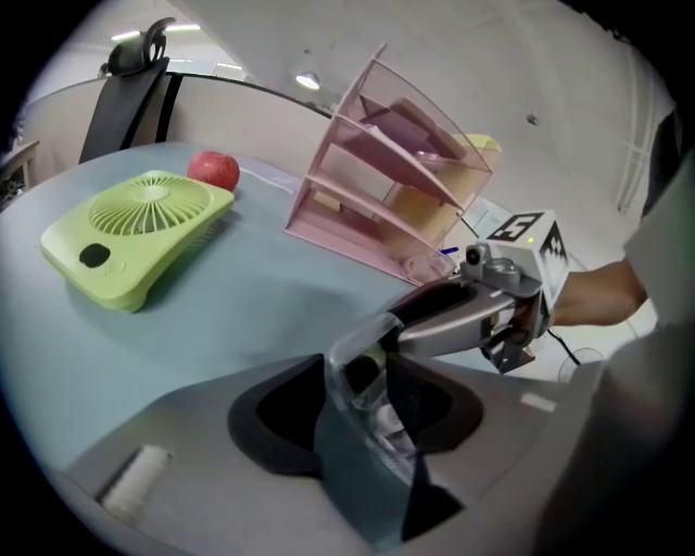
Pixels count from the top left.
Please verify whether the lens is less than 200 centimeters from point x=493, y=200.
no

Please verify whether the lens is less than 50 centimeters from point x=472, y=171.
yes

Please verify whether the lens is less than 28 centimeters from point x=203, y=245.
yes

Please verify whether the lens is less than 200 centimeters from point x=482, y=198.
no

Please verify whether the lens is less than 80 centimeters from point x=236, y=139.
yes

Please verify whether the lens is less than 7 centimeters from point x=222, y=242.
no

